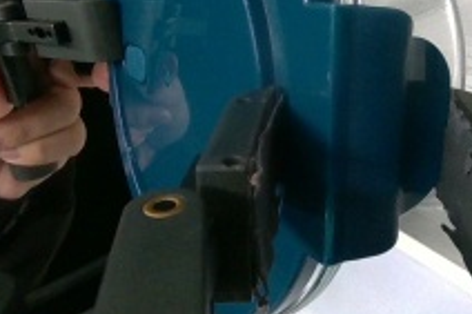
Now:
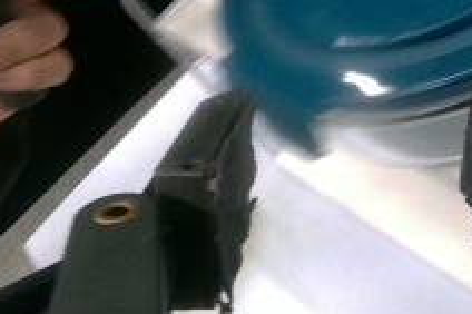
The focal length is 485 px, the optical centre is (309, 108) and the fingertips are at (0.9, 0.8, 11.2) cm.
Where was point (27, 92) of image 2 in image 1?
[36, 166]
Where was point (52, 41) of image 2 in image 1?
[59, 123]
